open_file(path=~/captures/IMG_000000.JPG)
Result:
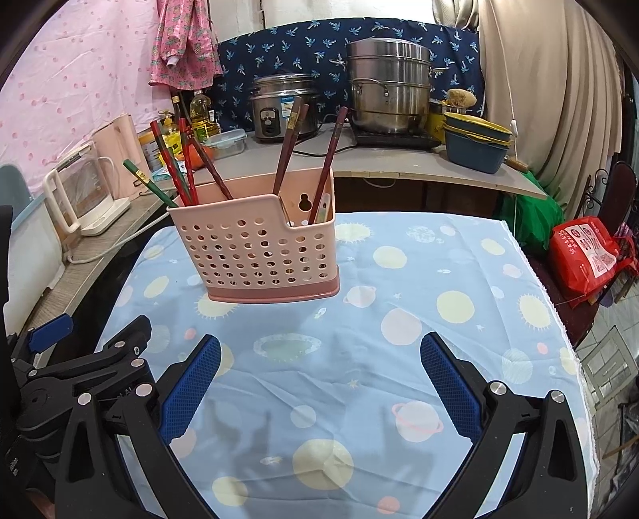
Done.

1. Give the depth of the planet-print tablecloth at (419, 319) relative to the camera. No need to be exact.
27 centimetres
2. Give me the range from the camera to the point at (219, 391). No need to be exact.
22 centimetres
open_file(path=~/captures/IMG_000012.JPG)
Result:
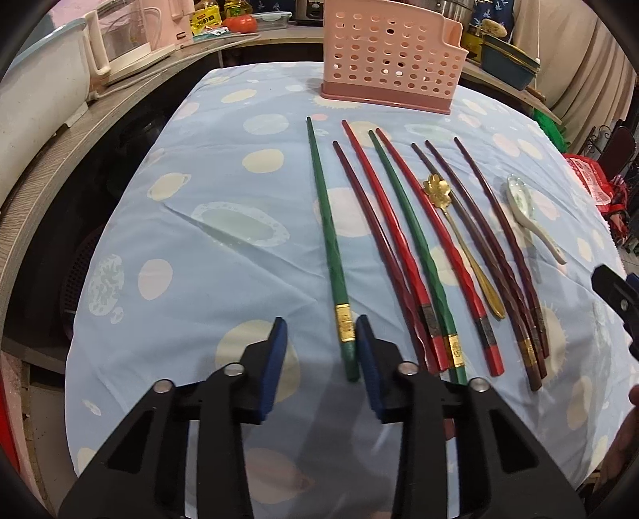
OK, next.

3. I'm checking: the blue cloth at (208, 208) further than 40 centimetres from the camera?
nope
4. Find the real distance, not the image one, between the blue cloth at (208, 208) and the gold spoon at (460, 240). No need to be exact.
19 centimetres
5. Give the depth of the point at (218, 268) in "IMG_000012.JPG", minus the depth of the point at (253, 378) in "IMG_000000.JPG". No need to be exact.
-9 centimetres
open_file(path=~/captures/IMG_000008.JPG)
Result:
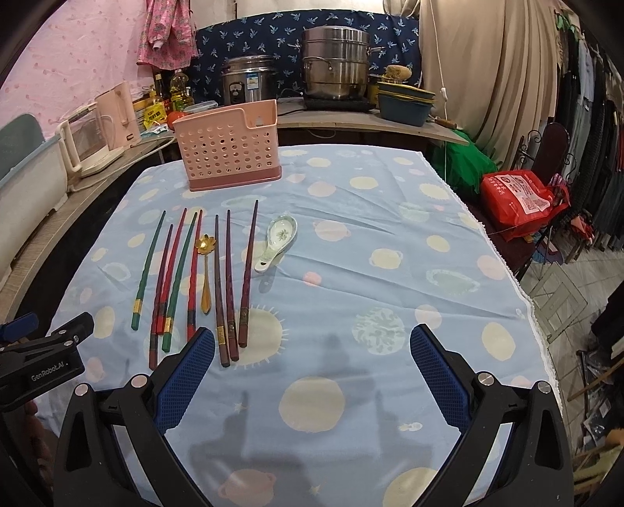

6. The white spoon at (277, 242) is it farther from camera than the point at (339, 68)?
nope
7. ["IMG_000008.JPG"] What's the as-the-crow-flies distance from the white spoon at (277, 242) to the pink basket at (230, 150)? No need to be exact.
21 centimetres
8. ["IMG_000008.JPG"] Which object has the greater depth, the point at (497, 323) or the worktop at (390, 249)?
the worktop at (390, 249)
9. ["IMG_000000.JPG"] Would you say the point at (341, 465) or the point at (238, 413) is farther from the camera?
the point at (238, 413)
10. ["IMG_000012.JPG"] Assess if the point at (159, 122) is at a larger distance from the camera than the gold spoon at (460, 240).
yep
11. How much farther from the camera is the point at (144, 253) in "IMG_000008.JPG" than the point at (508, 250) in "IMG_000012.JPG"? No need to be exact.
14 centimetres
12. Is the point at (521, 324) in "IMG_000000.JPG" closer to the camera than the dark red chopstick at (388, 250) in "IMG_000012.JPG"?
nope
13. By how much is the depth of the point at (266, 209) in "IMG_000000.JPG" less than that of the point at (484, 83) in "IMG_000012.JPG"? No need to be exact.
25 centimetres
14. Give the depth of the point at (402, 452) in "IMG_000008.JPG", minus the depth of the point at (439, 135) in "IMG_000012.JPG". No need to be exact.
-10 centimetres
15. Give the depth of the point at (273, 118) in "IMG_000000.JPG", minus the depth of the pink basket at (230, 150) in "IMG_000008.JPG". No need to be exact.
36 centimetres
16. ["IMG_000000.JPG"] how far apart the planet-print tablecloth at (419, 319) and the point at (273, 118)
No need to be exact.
79 centimetres
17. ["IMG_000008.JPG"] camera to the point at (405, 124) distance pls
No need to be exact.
72 centimetres
